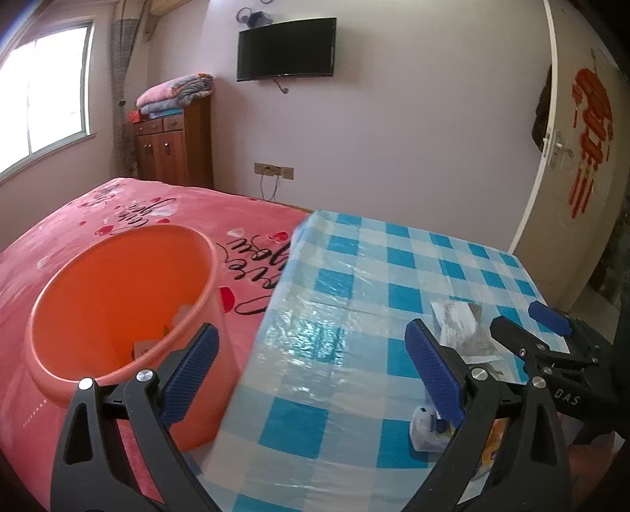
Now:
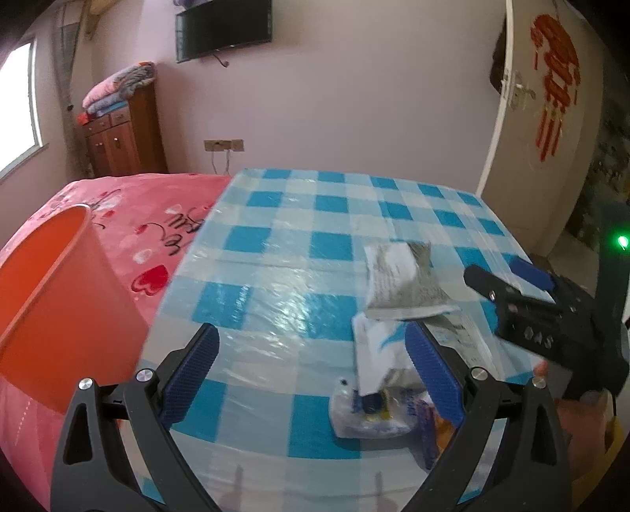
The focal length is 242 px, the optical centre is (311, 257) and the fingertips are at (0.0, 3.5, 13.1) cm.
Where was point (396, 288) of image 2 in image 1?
[462, 340]
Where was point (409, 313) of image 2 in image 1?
[469, 360]
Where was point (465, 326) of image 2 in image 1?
[503, 372]
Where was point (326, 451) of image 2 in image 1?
[405, 462]
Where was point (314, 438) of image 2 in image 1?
[396, 453]
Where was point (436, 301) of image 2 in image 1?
[487, 352]
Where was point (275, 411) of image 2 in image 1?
[368, 432]
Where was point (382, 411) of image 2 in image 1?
[447, 432]
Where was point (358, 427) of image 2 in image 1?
[433, 442]
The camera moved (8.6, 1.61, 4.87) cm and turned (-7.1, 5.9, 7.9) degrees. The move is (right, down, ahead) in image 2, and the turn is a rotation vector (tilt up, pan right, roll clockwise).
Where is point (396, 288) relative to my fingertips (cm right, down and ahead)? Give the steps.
Same point in image 1: (462, 340)
Lens distortion: too large to triangulate
Depth by eye ≈ 21.8 cm
Right of the camera ≈ 8.0 cm
Down from the camera ≈ 3.0 cm
From the fingertips = (right, down, depth) − fingertips = (8.0, 3.0, 21.8) − (0.0, 3.5, 13.1) = (8.0, -0.5, 8.7) cm
Between the fingers? no
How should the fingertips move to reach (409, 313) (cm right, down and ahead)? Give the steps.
Same point in image 1: (469, 360)
Lens distortion: too large to triangulate
Depth by eye ≈ 20.7 cm
Right of the camera ≈ 9.0 cm
Down from the camera ≈ 5.2 cm
From the fingertips = (right, down, depth) − fingertips = (9.0, 5.2, 20.7) − (0.0, 3.5, 13.1) = (9.0, 1.7, 7.6) cm
Between the fingers? no
